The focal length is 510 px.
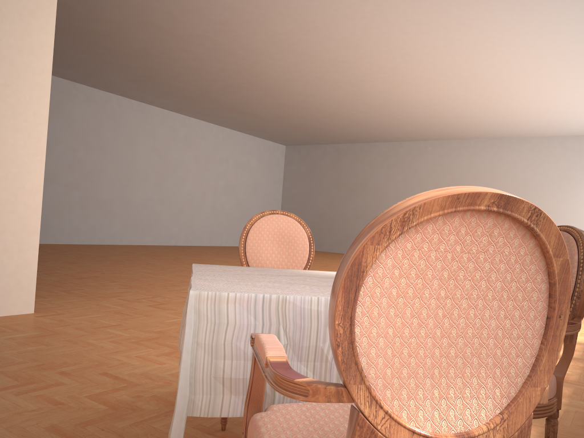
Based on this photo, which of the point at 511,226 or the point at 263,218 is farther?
the point at 263,218

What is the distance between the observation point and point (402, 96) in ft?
37.9

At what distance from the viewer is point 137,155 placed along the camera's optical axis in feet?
46.4

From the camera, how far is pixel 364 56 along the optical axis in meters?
9.10

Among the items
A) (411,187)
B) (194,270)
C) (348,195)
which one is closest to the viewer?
(194,270)

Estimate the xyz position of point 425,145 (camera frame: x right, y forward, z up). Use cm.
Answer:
(442, 1678, 264)

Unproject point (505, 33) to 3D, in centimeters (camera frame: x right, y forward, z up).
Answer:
(323, 768, 290)

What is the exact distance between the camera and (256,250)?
8.18 ft

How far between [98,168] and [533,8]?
10.5 m

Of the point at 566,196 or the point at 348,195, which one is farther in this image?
the point at 348,195

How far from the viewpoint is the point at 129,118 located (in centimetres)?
1386

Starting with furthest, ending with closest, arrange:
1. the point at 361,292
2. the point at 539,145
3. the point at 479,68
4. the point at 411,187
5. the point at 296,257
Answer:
the point at 411,187 > the point at 539,145 > the point at 479,68 > the point at 296,257 > the point at 361,292

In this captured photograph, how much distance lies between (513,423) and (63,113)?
1325 centimetres

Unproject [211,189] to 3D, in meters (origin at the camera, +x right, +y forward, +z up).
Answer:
(-2.66, 16.65, 1.19)

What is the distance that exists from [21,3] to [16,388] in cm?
299

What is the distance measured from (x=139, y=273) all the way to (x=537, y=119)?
1057cm

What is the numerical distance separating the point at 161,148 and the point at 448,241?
48.7 ft

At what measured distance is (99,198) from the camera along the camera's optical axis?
13229mm

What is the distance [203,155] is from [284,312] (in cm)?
1548

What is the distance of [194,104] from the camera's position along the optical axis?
13.9 m

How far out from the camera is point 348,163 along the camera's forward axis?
60.2 ft

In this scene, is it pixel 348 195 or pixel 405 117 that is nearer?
pixel 405 117

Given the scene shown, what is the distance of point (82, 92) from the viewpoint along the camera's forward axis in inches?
498
